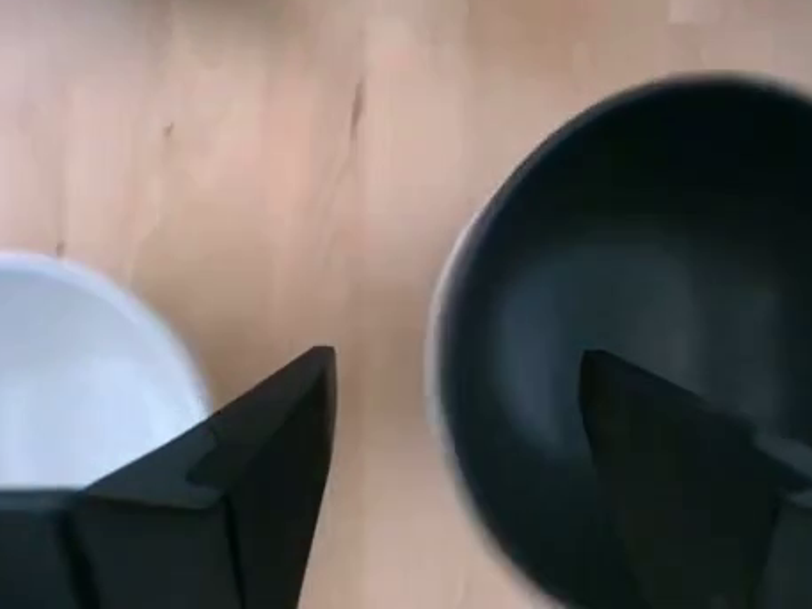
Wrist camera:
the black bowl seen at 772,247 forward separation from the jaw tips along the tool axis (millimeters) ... 99
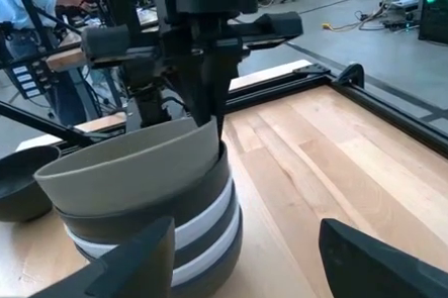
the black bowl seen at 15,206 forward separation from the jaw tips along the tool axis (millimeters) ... 300
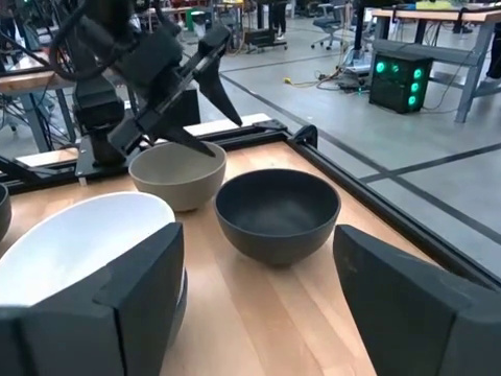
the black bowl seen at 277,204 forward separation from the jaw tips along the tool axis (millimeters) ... 347
